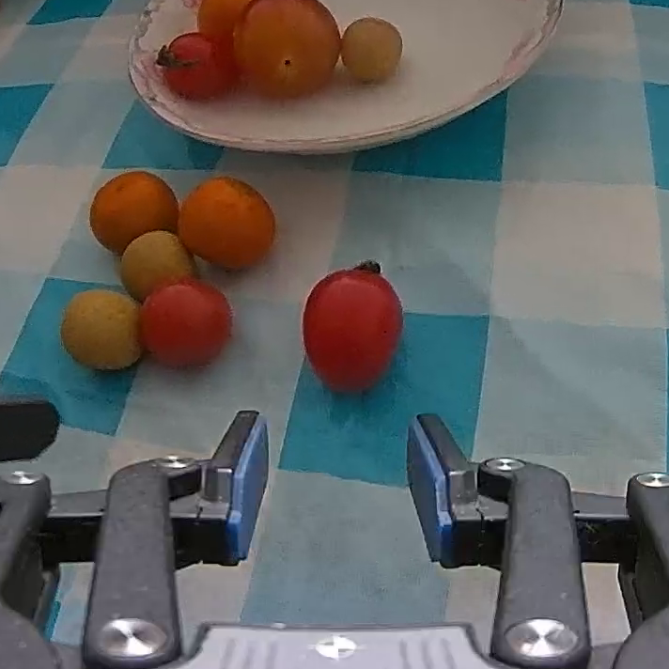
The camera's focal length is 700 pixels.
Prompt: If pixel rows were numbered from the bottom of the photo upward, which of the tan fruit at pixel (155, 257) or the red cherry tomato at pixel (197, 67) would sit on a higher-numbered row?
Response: the red cherry tomato

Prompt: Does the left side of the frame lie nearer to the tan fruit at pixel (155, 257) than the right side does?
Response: yes

